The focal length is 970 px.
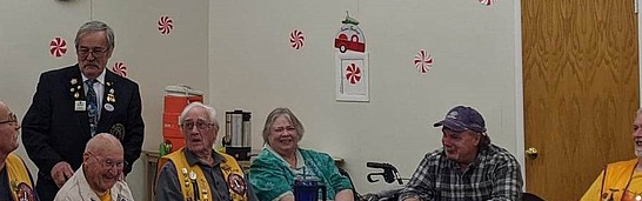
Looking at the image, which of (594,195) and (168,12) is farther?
(168,12)

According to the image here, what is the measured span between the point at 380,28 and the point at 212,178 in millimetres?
2031

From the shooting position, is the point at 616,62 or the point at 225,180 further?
the point at 616,62

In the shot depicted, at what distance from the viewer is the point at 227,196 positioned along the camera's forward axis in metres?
4.07

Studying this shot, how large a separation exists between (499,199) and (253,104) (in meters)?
2.54

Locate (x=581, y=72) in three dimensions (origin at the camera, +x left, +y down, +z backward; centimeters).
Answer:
(-128, -14, -509)

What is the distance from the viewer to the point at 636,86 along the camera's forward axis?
4.94 m

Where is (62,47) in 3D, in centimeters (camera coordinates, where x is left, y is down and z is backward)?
(160, -33, -590)

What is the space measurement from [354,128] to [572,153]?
130 cm

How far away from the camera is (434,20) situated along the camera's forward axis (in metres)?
5.55

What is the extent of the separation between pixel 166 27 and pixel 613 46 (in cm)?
278

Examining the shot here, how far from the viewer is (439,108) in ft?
18.2

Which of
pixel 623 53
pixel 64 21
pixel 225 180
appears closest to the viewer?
pixel 225 180

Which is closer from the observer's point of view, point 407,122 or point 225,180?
point 225,180

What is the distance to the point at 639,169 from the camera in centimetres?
407

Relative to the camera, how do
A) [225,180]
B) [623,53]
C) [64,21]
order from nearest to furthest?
[225,180], [623,53], [64,21]

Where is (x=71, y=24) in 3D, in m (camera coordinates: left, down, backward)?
(1.55, -0.48, -5.94)

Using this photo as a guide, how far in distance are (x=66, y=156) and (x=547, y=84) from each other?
2.46 metres

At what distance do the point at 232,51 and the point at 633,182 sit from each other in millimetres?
3119

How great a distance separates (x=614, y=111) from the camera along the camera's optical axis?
5.00m

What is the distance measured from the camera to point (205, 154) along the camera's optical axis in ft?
13.2

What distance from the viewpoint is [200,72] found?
21.6 feet

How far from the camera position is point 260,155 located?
448cm
